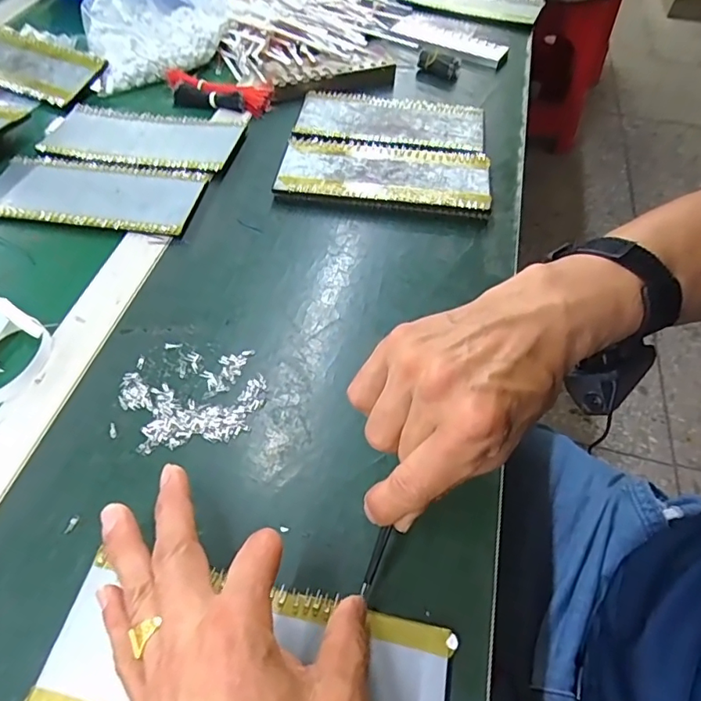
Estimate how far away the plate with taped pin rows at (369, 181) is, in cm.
49.1
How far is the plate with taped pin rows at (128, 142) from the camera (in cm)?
52.5
